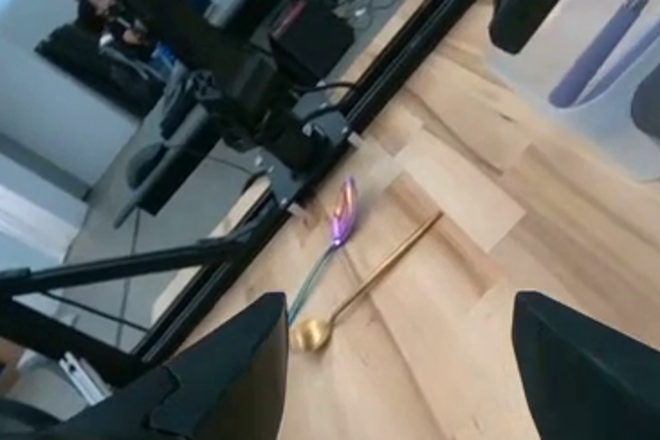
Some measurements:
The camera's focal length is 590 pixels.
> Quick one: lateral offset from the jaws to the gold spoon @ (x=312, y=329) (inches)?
1.9 inches left.
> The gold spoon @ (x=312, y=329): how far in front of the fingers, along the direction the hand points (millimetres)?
352 millimetres.
